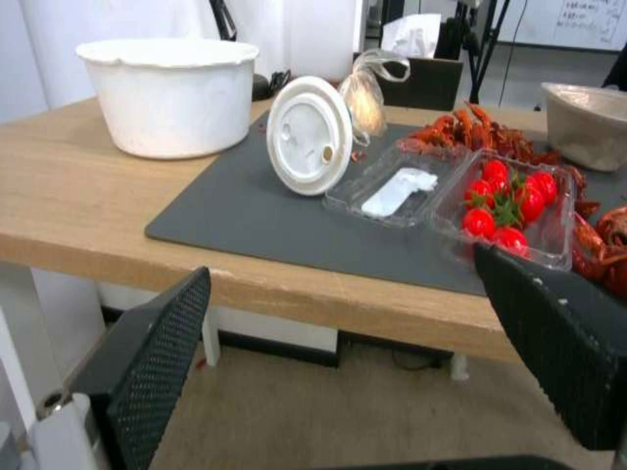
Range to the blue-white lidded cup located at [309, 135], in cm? The camera is 31.7 cm from the blue-white lidded cup located at [309, 135].
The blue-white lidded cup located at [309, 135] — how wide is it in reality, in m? I'd say 0.089 m.
